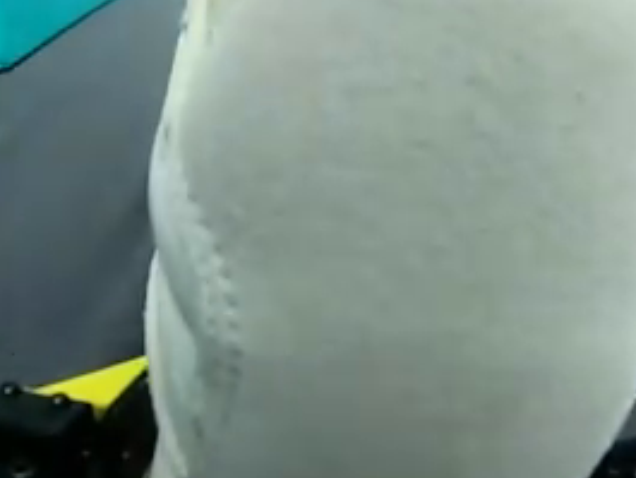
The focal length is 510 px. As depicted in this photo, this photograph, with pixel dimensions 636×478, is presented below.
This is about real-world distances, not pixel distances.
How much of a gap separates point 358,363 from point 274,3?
34mm

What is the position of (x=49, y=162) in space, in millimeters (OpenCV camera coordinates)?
(-123, -33, 206)

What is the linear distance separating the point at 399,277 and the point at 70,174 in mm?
198

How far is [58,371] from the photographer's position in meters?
0.128

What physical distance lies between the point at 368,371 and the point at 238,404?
0.050ft

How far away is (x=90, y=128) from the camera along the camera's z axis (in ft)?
0.767

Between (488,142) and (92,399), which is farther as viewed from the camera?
(92,399)

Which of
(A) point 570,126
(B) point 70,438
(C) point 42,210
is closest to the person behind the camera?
(A) point 570,126

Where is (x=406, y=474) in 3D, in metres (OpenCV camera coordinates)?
(0.009, 0.025, 0.049)

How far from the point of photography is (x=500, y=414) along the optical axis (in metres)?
0.045

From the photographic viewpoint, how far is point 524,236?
4.2cm

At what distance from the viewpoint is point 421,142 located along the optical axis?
0.041 meters

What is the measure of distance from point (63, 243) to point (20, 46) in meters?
0.221

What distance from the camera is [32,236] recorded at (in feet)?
0.551

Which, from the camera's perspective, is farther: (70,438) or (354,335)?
(70,438)

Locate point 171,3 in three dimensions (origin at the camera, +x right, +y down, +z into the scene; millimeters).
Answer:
(-146, -227, 442)

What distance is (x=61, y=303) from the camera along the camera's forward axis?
14.7 centimetres

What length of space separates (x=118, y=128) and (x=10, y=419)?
0.644 ft

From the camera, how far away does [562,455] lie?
4.8 centimetres

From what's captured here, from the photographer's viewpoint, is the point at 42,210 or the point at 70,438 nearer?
the point at 70,438

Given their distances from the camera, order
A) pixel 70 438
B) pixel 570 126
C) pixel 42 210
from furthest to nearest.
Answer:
pixel 42 210 > pixel 70 438 > pixel 570 126

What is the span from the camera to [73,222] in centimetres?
17.7

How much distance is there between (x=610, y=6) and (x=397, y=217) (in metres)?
0.027
